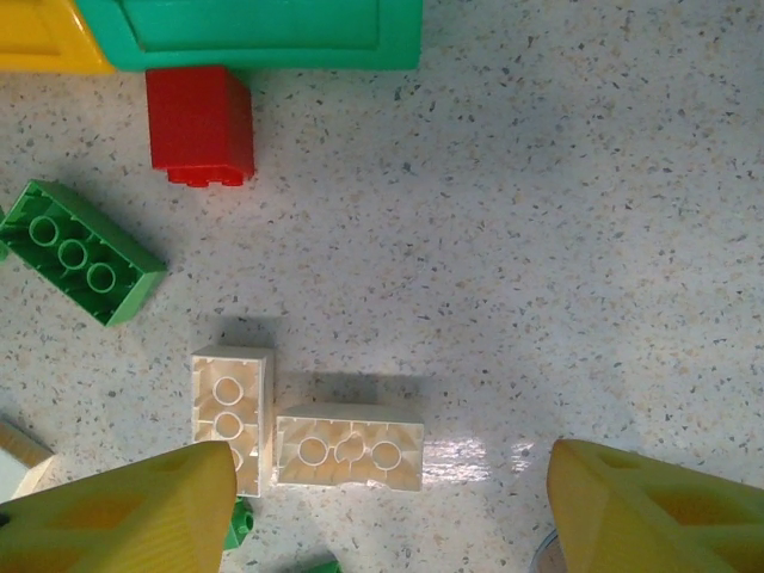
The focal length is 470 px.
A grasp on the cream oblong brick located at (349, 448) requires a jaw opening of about 3.3cm.
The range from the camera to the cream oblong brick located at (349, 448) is 20.3cm.
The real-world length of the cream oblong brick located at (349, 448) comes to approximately 6.5cm.
